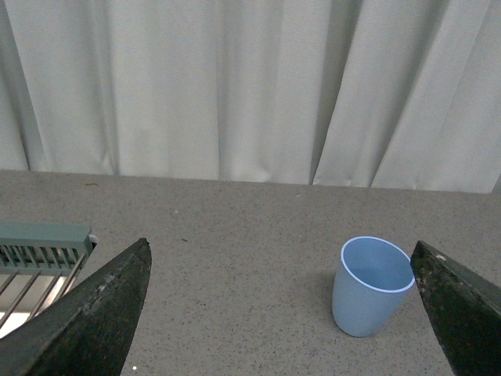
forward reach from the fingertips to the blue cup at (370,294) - 14.7 cm
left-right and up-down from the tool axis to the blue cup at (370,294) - 11.5 cm to the right and 18.1 cm down
